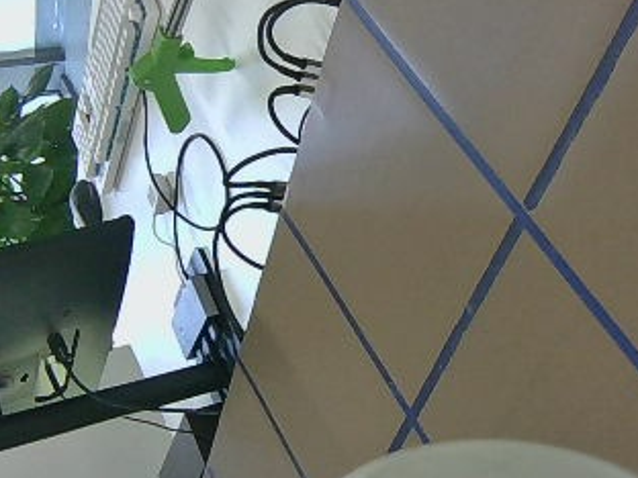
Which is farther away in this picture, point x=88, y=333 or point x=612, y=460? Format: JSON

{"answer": "point x=88, y=333"}

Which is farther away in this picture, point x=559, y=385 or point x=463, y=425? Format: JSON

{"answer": "point x=463, y=425"}

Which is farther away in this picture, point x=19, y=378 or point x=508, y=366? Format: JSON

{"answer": "point x=19, y=378"}

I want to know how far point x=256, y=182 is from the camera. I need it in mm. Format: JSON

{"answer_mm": 956}

